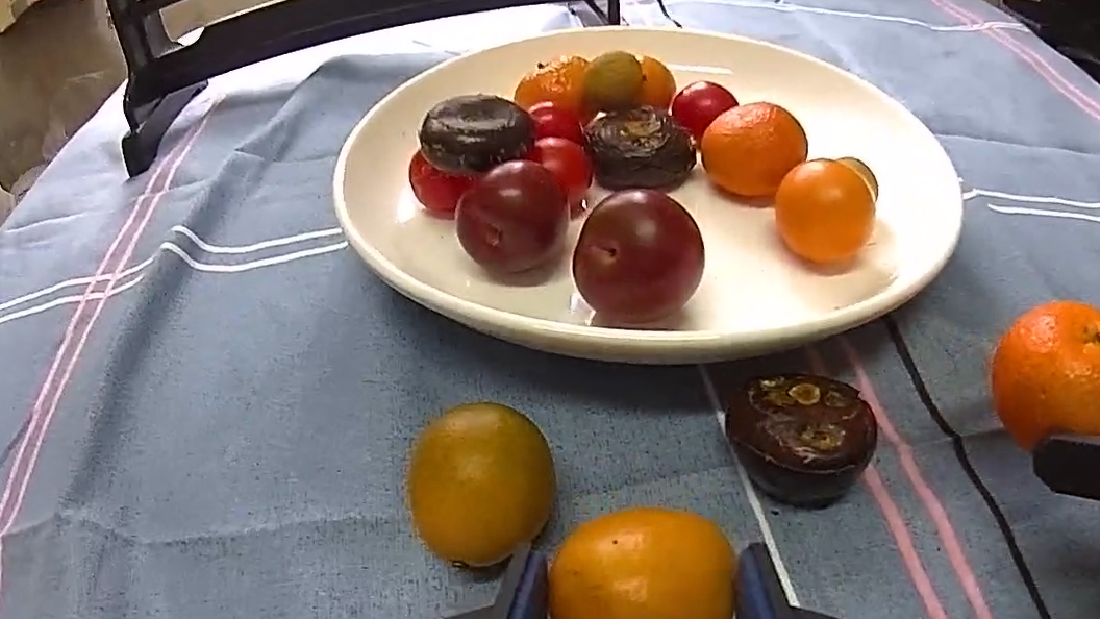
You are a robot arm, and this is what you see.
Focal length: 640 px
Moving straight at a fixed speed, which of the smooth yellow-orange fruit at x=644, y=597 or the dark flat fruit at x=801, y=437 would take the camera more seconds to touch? The dark flat fruit
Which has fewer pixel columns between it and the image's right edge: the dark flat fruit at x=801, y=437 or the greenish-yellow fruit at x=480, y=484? The dark flat fruit
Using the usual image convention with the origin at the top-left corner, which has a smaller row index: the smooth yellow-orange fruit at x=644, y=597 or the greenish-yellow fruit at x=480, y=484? The greenish-yellow fruit
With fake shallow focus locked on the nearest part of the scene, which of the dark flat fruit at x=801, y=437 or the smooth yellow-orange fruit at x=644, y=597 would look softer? The dark flat fruit
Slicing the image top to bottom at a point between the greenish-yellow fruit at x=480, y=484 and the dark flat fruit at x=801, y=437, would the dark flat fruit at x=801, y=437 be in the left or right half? Right
